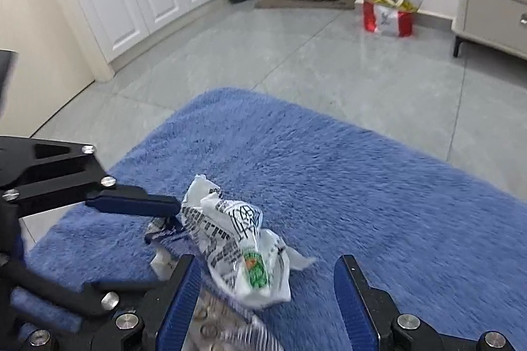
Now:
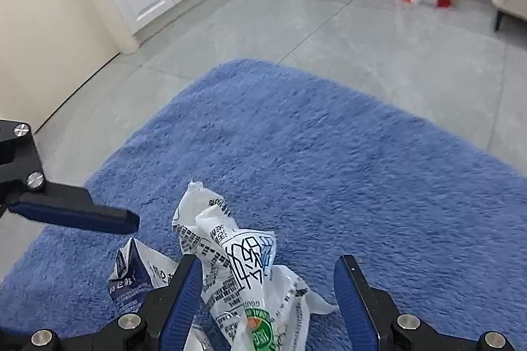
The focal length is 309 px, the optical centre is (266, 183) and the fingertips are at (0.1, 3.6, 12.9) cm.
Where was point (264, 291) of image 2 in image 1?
[255, 244]
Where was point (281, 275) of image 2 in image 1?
[268, 236]
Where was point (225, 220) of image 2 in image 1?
[222, 201]
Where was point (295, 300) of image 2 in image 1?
[278, 254]
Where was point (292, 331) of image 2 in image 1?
[278, 275]
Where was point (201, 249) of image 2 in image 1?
[204, 225]
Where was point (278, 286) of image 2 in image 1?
[266, 244]
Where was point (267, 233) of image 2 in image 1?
[256, 206]
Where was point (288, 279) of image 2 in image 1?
[273, 238]
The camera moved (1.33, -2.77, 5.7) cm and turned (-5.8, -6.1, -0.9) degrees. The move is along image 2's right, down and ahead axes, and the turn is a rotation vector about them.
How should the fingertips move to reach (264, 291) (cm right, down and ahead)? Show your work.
Same point in image 1: (255, 244)
Lens distortion: small
Without the rotation = (255, 244) rotated by (5.8, 6.1, 0.9) degrees = (287, 212)
Disparity in y = 212 - 291 = -79 px
Pixels from centre = 212 - 183 = 29 px
Depth = (focal length × move down - pixels from centre × move ahead) / disparity = (309 × (-2.77) - 29 × 5.7) / (-79) = (-855.93 - 165.3) / (-79) = -1021.23 / (-79) = 12.9 cm
Right of the camera ≈ -0.1 cm
Down from the camera ≈ 4.7 cm
Offset = (right, down, depth) - fingertips = (-0.1, 4.7, 12.9) - (0.1, 3.6, 12.9) = (-0.2, 1.1, 0.0) cm
If I closed now, would that point be between the fingertips? maybe
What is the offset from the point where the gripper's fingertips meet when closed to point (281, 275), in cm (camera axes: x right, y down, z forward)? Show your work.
Same point in image 1: (268, 236)
Lens distortion: small
Without the rotation = (268, 236) rotated by (5.8, 6.1, 0.9) degrees = (300, 205)
Disparity in y = 205 - 275 = -70 px
Pixels from centre = 205 - 183 = 22 px
Depth = (focal length × move down - pixels from centre × move ahead) / disparity = (309 × (-2.77) - 22 × 5.7) / (-70) = (-855.93 - 125.4) / (-70) = -981.33 / (-70) = 14.0 cm
Right of the camera = (x - centre x) × depth / focal length = (281 - 266) × 14.0 / 309 = 0.7 cm
Down from the camera = (y - centre y) × depth / focal length = (275 - 183) × 14.0 / 309 = 4.2 cm
Offset = (right, down, depth) - fingertips = (0.7, 4.2, 14.0) - (0.1, 3.6, 12.9) = (0.6, 0.6, 1.1) cm
If I closed now, would that point be between the fingertips? maybe
